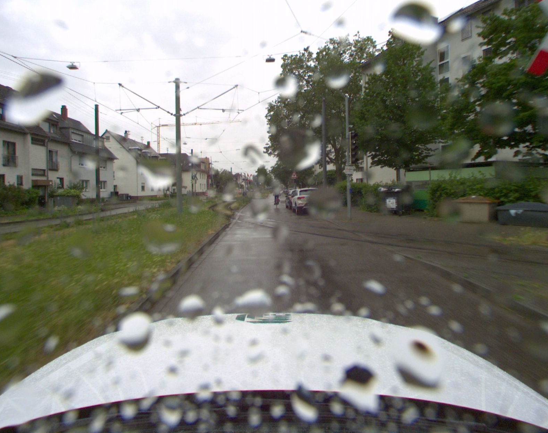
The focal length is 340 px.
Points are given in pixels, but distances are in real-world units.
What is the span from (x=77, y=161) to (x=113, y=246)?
35.6 meters

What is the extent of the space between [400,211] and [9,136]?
30472 mm

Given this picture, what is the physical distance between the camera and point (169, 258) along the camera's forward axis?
623cm

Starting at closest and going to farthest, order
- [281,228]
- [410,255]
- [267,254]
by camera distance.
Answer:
[410,255] < [267,254] < [281,228]

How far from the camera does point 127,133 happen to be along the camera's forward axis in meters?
59.2

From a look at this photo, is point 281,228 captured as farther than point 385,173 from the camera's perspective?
No

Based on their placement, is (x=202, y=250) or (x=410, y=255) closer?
(x=410, y=255)

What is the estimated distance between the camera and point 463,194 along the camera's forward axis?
44.0 ft

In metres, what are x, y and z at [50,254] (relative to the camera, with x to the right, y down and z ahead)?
(-4.30, 0.72, 6.35)

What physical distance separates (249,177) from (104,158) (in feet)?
73.7

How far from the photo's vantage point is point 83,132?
38.5 m

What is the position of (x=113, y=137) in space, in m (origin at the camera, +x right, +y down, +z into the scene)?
(-26.34, -12.90, 52.92)

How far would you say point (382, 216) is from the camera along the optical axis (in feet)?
52.4

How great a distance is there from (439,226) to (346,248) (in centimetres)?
511

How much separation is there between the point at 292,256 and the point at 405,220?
818cm

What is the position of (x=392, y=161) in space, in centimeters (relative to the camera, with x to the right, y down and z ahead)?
(702, -326, 2013)

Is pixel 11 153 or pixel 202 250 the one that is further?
pixel 11 153

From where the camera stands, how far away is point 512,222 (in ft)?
37.5

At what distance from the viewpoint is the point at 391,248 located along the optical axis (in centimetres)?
848

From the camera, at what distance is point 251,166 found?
6404 centimetres

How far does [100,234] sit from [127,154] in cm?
4947

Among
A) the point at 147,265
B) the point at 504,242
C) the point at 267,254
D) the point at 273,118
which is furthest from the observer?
the point at 273,118

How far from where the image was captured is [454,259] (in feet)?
21.7
